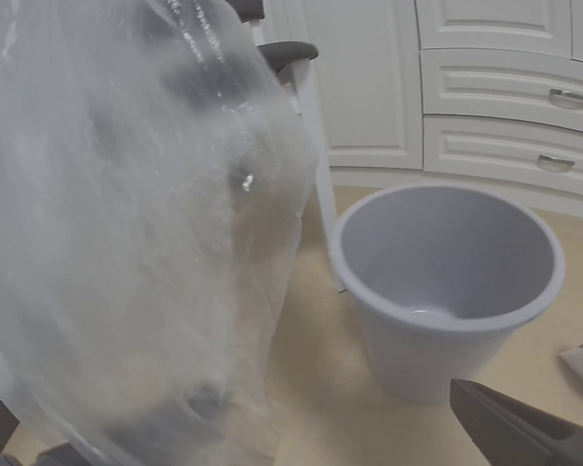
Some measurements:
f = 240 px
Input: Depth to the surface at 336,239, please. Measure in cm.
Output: 23.7 centimeters
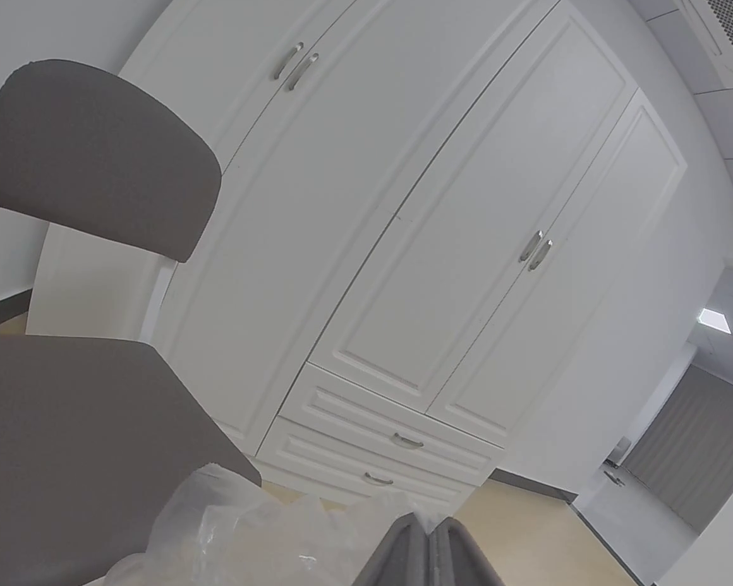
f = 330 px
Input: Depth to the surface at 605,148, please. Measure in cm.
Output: 83.7 centimeters
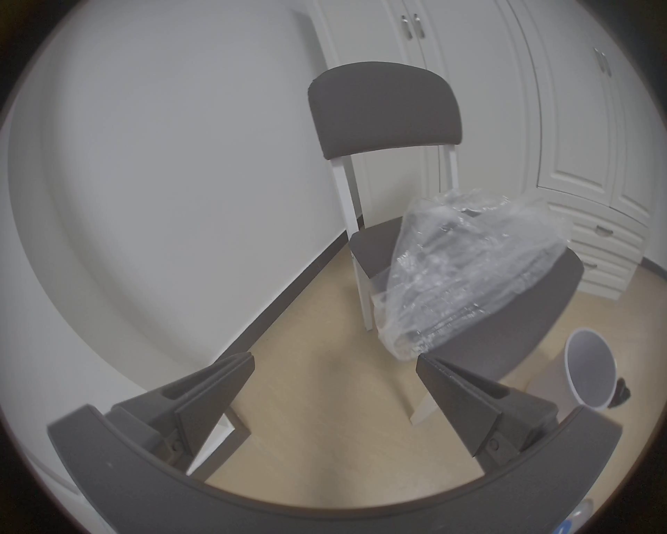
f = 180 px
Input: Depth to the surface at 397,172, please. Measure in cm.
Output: 70.6 centimeters
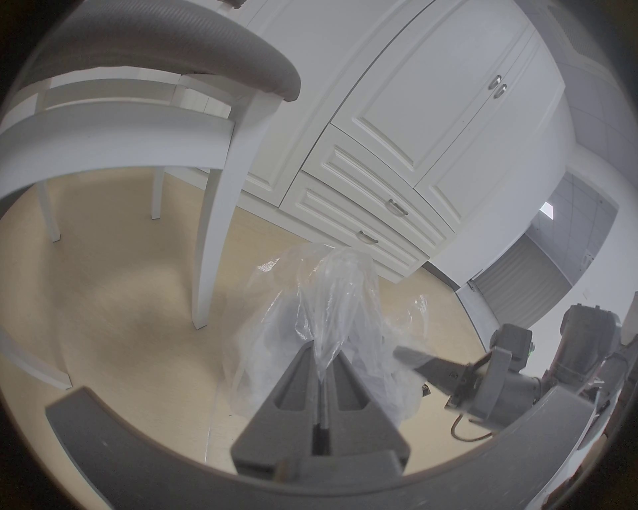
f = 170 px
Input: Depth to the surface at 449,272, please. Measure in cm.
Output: 170.8 centimeters
